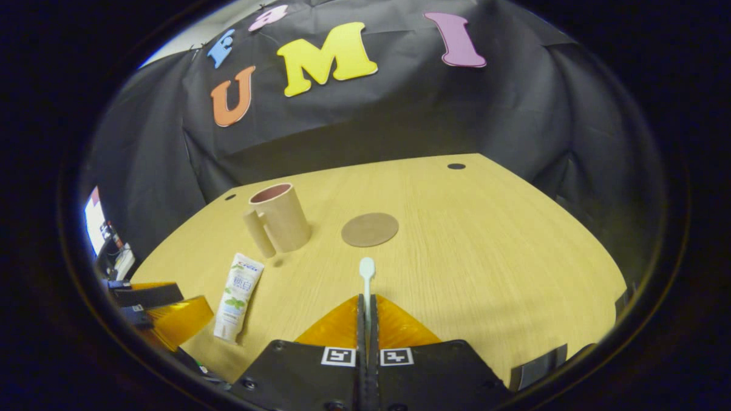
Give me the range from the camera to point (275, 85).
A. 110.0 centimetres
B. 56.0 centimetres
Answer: B. 56.0 centimetres
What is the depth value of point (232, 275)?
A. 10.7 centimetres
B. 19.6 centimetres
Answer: B. 19.6 centimetres
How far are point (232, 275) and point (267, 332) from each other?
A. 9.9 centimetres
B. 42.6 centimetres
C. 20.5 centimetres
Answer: A. 9.9 centimetres
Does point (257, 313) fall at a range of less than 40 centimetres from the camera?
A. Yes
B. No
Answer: A. Yes
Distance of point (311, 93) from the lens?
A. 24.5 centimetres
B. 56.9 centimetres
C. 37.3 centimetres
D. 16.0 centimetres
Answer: B. 56.9 centimetres
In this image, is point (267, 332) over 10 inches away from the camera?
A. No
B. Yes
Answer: A. No
